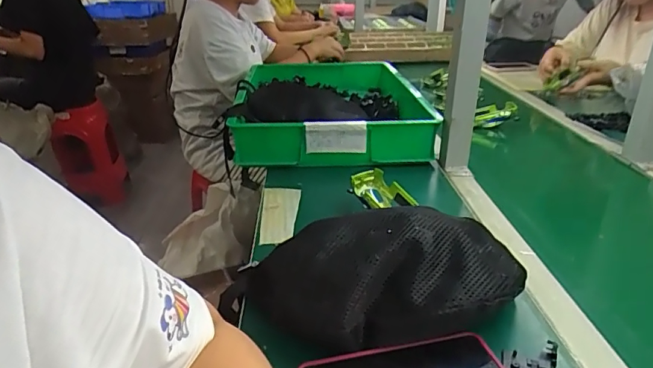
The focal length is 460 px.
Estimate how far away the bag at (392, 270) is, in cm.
43.9
